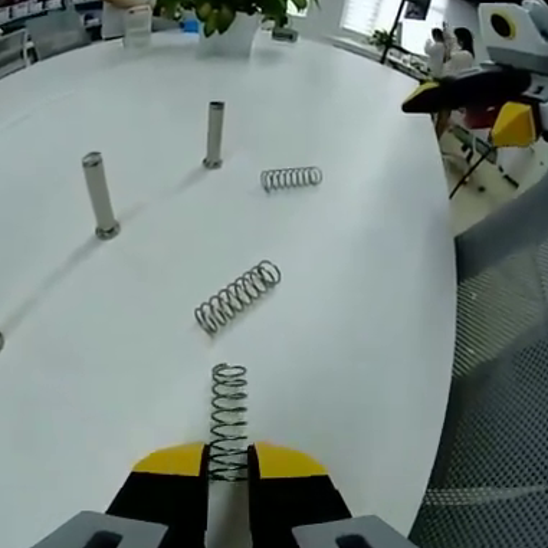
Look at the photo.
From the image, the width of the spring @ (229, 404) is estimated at 0.016 metres.
